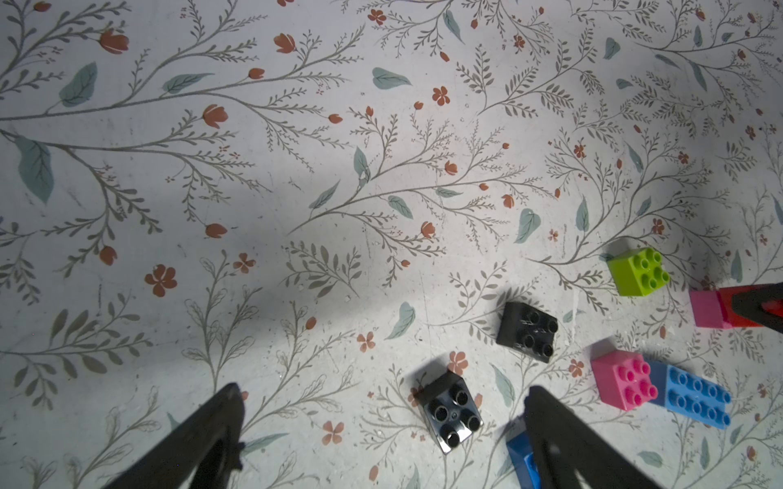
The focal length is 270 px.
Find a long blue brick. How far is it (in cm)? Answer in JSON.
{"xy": [689, 394], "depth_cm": 22.2}
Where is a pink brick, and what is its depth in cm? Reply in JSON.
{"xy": [621, 369], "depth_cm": 21.0}
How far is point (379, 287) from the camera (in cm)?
19.3
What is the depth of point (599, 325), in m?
0.234
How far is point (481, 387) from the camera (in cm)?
20.0
